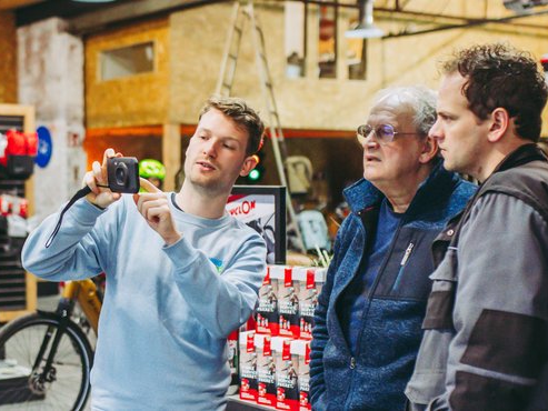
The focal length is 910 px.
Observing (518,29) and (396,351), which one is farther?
(518,29)

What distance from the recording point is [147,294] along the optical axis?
236 cm

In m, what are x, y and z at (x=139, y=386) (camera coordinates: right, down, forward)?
(-0.34, 0.45, 2.31)

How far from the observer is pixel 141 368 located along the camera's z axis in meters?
2.32

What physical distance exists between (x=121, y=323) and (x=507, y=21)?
1568 cm

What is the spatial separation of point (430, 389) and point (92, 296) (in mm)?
4778

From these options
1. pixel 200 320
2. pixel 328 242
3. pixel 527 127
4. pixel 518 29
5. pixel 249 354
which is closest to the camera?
pixel 527 127

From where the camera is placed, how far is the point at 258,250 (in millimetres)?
2531

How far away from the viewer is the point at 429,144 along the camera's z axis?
2.47 m

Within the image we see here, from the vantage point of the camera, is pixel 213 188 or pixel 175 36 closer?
pixel 213 188

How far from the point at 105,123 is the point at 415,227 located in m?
13.1

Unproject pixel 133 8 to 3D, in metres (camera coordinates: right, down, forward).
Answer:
(-2.09, -2.95, 13.75)

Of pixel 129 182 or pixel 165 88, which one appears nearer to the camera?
pixel 129 182

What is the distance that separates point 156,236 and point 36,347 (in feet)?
15.6

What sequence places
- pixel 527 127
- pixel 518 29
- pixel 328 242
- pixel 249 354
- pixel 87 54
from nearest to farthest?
pixel 527 127 < pixel 249 354 < pixel 328 242 < pixel 87 54 < pixel 518 29

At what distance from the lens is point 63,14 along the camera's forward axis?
1476 centimetres

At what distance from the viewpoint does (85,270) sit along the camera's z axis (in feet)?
8.23

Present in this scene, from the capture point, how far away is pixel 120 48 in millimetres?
14810

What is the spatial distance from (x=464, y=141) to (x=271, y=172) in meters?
17.1

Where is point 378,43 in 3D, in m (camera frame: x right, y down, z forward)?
(1.95, -3.02, 17.00)

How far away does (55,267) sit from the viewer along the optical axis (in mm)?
2448

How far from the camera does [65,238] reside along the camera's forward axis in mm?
2339

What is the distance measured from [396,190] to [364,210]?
0.43 feet
